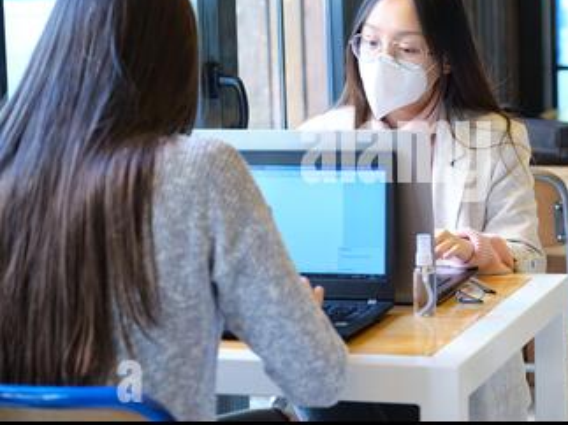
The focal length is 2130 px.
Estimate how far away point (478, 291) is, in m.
3.312
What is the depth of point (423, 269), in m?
3.079
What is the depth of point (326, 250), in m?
3.126
